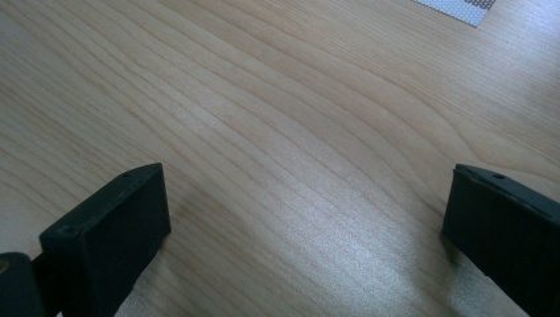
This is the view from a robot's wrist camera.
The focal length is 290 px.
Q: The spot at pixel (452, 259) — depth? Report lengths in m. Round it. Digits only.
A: 0.10
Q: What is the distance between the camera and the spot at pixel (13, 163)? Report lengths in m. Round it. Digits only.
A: 0.11
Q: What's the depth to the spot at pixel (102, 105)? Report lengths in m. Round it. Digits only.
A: 0.12
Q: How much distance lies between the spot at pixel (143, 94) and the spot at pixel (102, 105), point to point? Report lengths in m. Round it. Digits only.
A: 0.02
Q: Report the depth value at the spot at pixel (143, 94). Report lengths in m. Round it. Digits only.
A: 0.13
